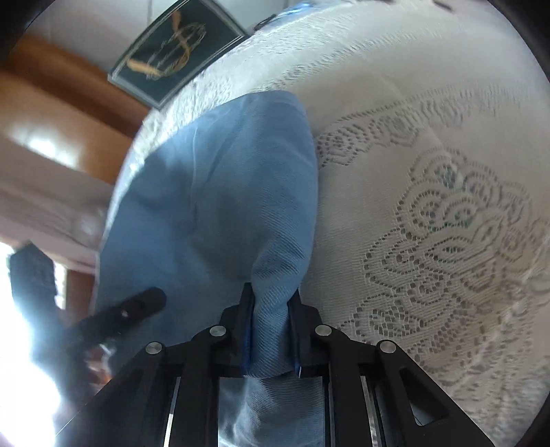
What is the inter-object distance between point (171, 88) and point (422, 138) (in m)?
0.507

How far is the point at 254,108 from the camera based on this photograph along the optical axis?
144mm

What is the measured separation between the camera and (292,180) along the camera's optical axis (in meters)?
0.121

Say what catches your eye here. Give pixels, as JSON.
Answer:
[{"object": "lace tablecloth", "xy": [447, 240]}]

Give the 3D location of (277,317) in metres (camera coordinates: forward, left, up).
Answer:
(0.092, -0.003, -0.037)

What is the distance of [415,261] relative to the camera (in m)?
0.101

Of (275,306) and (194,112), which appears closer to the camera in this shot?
(275,306)

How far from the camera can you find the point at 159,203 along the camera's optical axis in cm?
18.9

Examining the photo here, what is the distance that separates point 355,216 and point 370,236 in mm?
16

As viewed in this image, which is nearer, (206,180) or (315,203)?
(315,203)

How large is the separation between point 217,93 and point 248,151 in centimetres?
22.5

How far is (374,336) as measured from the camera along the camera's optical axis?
0.337ft

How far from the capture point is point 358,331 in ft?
0.355

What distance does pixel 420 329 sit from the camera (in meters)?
0.089

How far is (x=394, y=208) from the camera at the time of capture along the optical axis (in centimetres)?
11.4

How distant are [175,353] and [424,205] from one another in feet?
0.491

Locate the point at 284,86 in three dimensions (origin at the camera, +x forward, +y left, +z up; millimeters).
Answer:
(194, -15, 165)

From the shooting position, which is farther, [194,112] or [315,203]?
[194,112]
